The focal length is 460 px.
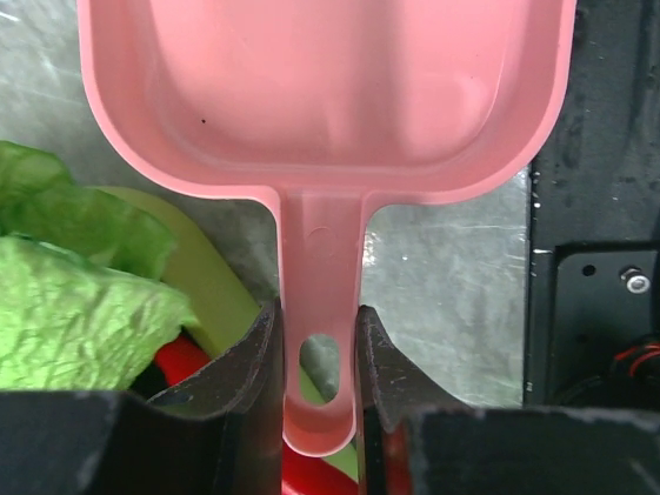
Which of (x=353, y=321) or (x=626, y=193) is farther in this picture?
(x=626, y=193)

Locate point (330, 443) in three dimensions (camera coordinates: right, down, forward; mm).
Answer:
(0, 61, 142)

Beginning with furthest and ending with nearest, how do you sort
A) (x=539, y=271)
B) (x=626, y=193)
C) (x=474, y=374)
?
(x=474, y=374) > (x=539, y=271) > (x=626, y=193)

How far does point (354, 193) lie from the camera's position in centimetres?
13.2

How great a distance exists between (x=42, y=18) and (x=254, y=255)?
0.162 meters

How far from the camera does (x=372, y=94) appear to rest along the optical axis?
0.516 ft

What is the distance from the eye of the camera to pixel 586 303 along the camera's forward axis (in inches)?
9.12

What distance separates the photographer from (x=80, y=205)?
0.579ft

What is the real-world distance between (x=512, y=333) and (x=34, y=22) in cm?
30.3

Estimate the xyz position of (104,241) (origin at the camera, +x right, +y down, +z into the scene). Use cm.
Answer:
(-8.5, -0.2, 17.6)

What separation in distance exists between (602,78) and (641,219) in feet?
0.228

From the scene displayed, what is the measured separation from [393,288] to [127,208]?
0.475 ft

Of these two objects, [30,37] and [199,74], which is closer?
[199,74]

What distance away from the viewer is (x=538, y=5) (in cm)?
13.6

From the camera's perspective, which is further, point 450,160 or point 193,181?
point 450,160

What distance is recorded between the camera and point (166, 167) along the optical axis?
0.134m

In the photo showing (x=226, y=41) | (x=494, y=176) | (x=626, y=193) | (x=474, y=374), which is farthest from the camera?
(x=474, y=374)

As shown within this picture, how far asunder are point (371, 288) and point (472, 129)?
12.7 cm

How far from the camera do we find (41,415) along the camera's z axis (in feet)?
0.110

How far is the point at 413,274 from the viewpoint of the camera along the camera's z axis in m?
0.254

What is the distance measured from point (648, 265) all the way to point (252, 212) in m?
0.205

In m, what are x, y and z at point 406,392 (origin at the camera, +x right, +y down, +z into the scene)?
(0.014, 0.026, 0.082)

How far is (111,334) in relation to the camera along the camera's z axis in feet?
0.482
